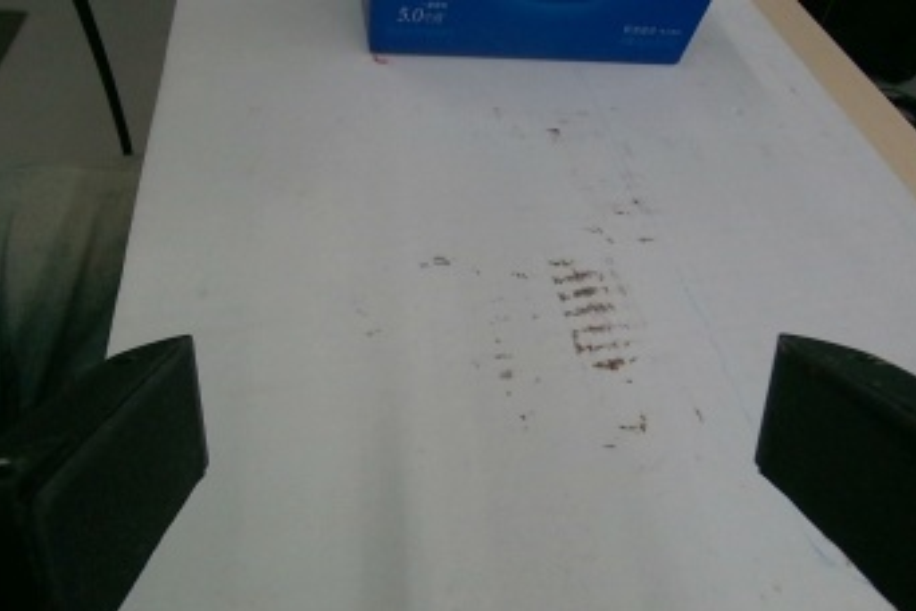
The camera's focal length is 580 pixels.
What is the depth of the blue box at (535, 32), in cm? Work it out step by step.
True size ≈ 24.1 cm
Edges: (368, 32), (692, 32)
Size in the image = 692 - 368 = 324 px
Depth = focal length * true size / size in the image = 580 * 24.1 / 324 = 43.1 cm
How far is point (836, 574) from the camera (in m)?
0.24
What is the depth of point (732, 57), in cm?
47.5
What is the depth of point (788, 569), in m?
0.24
